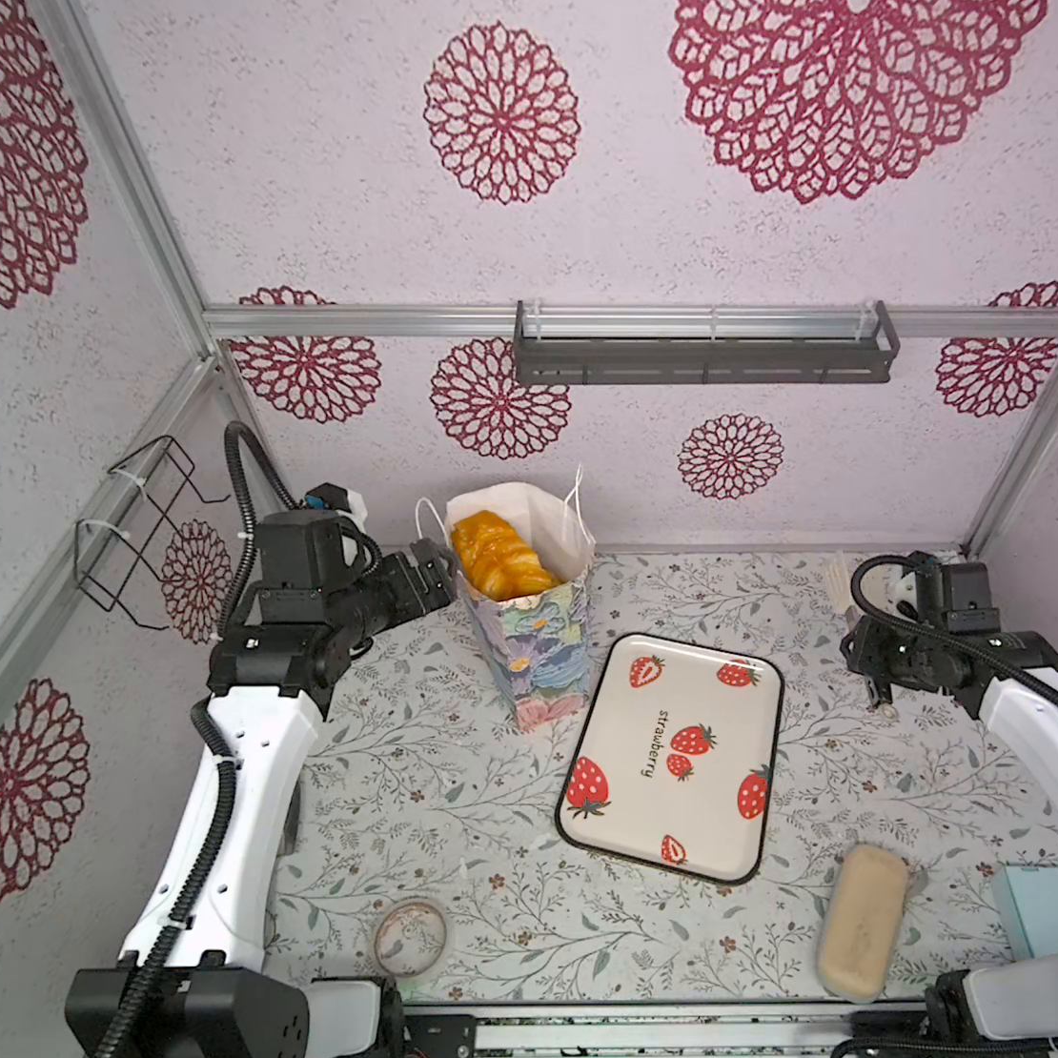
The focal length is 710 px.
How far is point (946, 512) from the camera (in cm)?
123.9
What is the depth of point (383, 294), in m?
0.931
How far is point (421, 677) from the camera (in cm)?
107.9
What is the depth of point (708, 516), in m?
1.246
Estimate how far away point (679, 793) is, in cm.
95.0
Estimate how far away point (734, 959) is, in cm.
82.2
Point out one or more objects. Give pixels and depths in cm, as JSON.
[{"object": "clear tape roll", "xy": [414, 931], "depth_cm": 84.3}, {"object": "beige oblong bread loaf", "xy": [867, 895], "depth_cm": 83.8}]
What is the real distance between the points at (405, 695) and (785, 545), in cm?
70.4
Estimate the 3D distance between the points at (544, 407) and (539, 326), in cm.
14.6
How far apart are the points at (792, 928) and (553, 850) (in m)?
0.305
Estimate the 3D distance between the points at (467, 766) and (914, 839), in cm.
59.9
